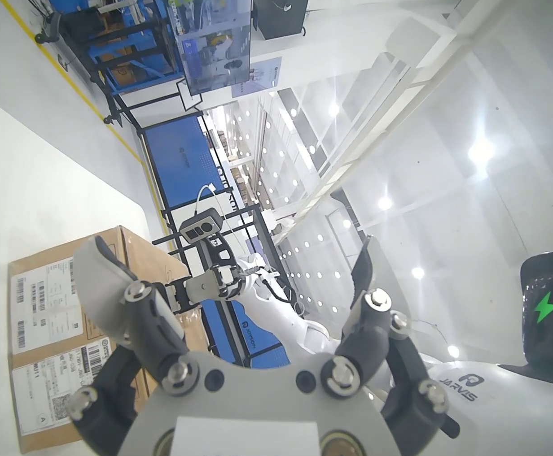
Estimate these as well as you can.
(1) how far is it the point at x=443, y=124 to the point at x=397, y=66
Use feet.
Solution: The Euclidean distance from the point at x=443, y=124 to the point at x=397, y=66 measures 6.5 ft.
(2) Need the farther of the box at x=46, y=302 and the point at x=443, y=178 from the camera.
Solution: Of the two, the box at x=46, y=302 and the point at x=443, y=178, the farther is the point at x=443, y=178.
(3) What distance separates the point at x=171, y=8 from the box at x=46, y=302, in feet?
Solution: In the real scene, the point at x=171, y=8 and the box at x=46, y=302 are separated by 8.5 ft, point to point.
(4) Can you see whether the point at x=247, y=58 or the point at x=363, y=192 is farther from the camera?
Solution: Between the point at x=363, y=192 and the point at x=247, y=58, the one that lies farther from the camera is the point at x=363, y=192.
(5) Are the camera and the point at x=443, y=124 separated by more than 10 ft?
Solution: Yep
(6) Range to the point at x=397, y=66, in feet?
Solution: From the lens, the point at x=397, y=66 is about 18.7 ft away.
